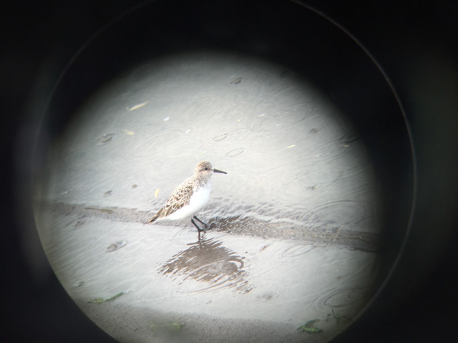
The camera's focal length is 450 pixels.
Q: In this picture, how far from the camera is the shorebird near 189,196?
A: 77.3 centimeters
